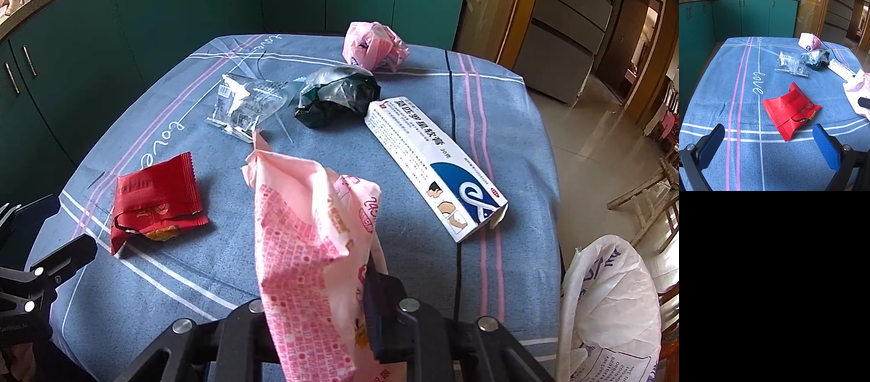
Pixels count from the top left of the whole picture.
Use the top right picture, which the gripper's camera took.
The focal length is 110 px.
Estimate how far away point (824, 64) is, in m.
0.277
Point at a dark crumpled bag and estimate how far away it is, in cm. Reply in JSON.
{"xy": [817, 58], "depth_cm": 25.5}
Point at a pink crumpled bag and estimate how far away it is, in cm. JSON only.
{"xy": [808, 41], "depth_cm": 32.3}
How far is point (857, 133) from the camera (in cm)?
15.0
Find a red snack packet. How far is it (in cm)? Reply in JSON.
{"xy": [790, 111], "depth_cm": 14.6}
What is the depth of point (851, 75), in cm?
24.1
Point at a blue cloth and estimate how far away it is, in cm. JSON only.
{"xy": [730, 90], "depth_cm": 20.4}
